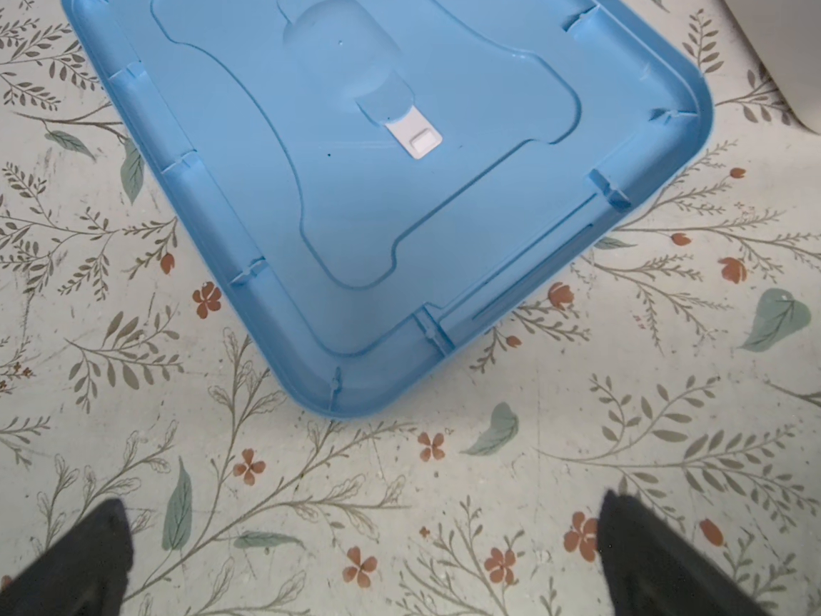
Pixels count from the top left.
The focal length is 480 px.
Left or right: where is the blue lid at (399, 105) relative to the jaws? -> Right for the blue lid at (399, 105).
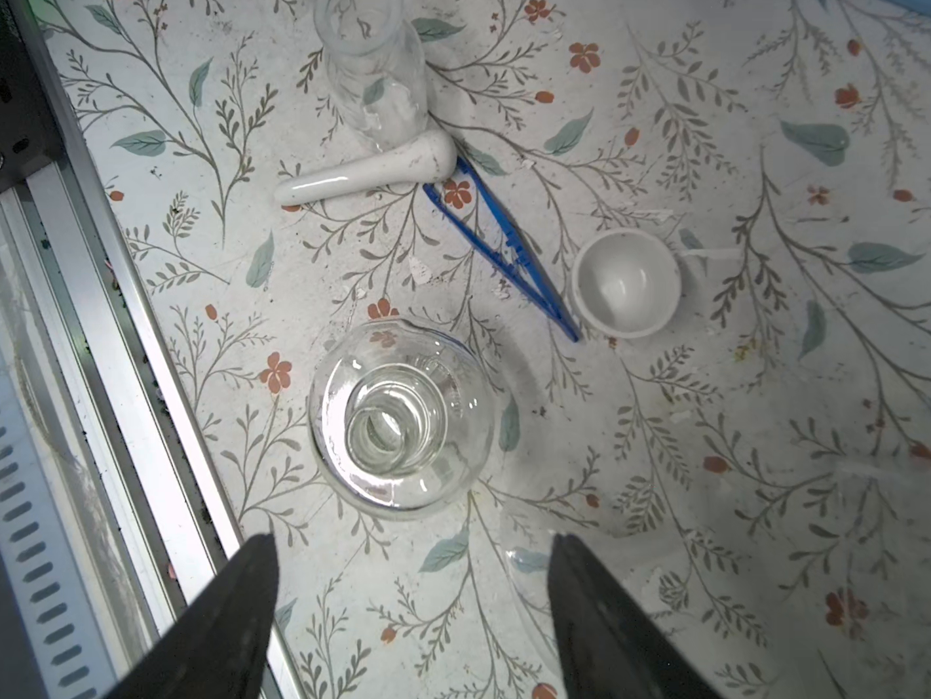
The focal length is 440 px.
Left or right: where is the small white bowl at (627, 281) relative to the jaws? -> Right for the small white bowl at (627, 281).
